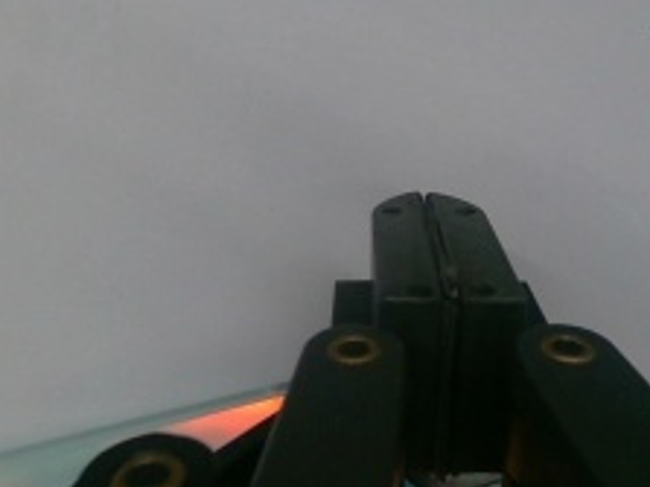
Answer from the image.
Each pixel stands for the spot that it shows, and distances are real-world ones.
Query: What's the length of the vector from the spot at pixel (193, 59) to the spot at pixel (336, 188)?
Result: 4.3 centimetres.
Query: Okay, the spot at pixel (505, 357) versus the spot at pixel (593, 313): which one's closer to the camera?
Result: The spot at pixel (505, 357).
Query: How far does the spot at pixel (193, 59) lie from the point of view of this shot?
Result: 13.7 centimetres.
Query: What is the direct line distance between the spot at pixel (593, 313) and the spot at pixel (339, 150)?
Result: 5.9 centimetres.
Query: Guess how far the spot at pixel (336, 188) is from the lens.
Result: 12.6 centimetres.
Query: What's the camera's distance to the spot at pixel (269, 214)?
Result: 12.3 centimetres.
